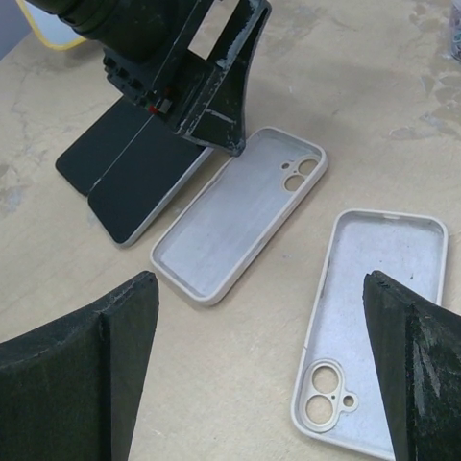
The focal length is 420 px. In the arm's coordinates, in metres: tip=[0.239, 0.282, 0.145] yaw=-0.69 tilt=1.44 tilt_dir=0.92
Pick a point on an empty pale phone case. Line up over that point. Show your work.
Empty pale phone case: at (239, 216)
Going straight down, the gripper lands at: (324, 366)
Error right in the image ≈ -0.056 m
Error up in the image ≈ 0.118 m
Image right, in the arm's axes = (cos(yaw), sin(yaw)) = (cos(-0.69), sin(-0.69)) = (0.771, -0.637)
Image up, in the arm's axes = (-sin(yaw), cos(yaw)) = (0.637, 0.771)
Move = error right × image right + error up × image up = -0.056 × (0.771, -0.637) + 0.118 × (0.637, 0.771) = (0.032, 0.127) m
New position = tip + move = (0.239, 0.282) + (0.032, 0.127) = (0.271, 0.409) m
Length of the move = √(0.032² + 0.127²) = 0.131 m
Lined up to begin with (within 0.02 m)? 0.131 ≥ 0.02, so no
